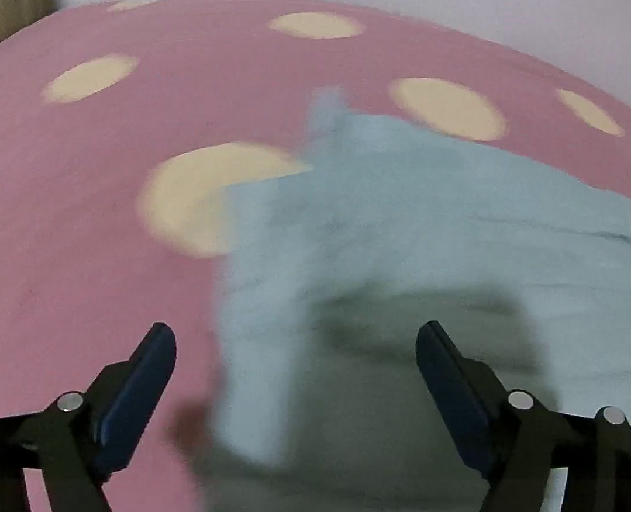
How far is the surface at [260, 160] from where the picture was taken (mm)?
222mm
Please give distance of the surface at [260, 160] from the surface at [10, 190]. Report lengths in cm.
18.7cm
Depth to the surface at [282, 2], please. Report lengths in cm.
41.3cm
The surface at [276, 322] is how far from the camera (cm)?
15.9cm
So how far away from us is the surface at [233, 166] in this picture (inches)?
8.5in
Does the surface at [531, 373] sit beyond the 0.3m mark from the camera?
No
